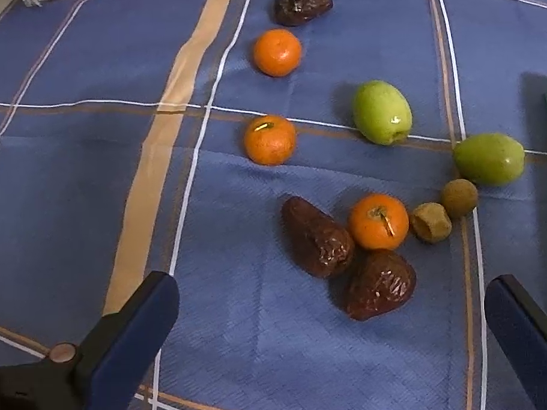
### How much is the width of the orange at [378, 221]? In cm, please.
3.6 cm, roughly.

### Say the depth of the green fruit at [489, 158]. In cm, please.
It's 23.0 cm away.

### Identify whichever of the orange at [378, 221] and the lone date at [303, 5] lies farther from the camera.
The lone date, by depth.

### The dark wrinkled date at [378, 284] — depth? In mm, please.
Somewhere near 190 mm.

